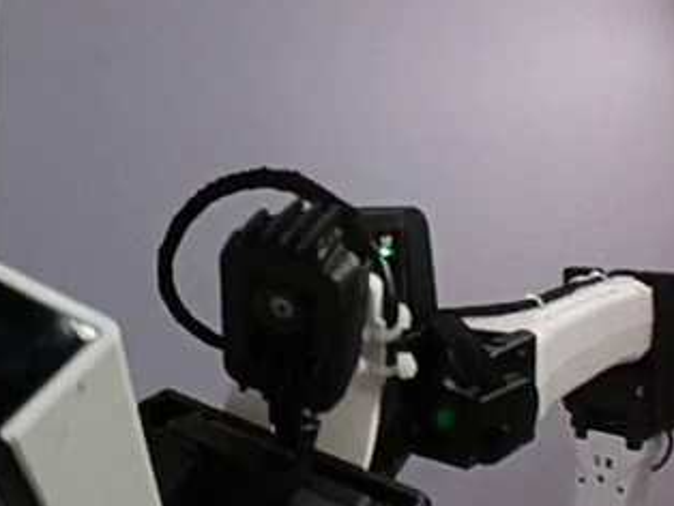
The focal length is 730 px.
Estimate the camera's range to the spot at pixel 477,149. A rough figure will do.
31 in
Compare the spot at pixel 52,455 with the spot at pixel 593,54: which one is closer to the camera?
the spot at pixel 52,455
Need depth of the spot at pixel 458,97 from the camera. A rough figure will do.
31 in
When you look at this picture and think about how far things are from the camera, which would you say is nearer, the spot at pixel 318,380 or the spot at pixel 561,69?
the spot at pixel 318,380
